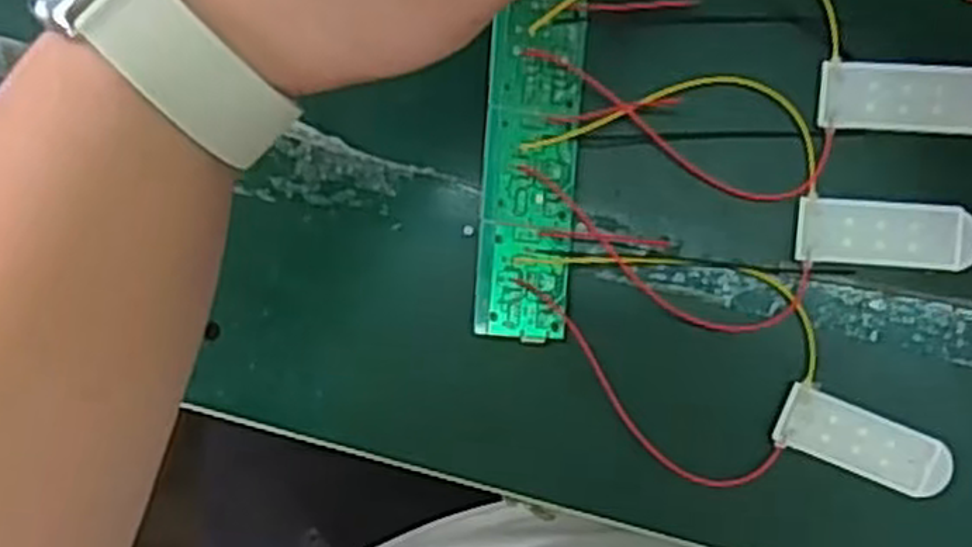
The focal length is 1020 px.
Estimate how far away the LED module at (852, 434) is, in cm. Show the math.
Edges: (780, 410), (952, 479)
True span: about 6.0 cm
Span in the image = sqrt((952 - 780)^2 + (479 - 410)^2) = 185 px
Distance from the camera = focal length * true span / span in the image = 1020 * 6.0 / 185 = 33.1 cm
